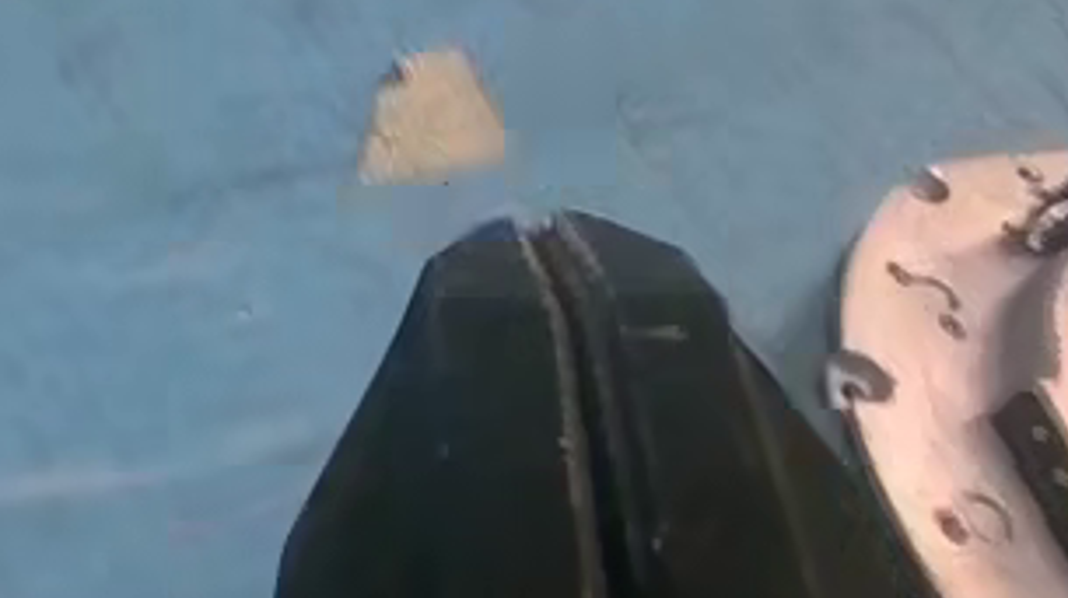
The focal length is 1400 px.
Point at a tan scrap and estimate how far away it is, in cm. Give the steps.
Position in the image: (428, 120)
Edges: (369, 115), (502, 115)
Size in pixels = 502 - 369 = 133 px
Actual size: about 2.2 cm
Distance = focal length * actual size / size in pixels = 1400 * 2.2 / 133 = 23.2 cm
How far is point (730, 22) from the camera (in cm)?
25.5
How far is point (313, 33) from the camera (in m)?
0.226
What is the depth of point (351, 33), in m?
0.228
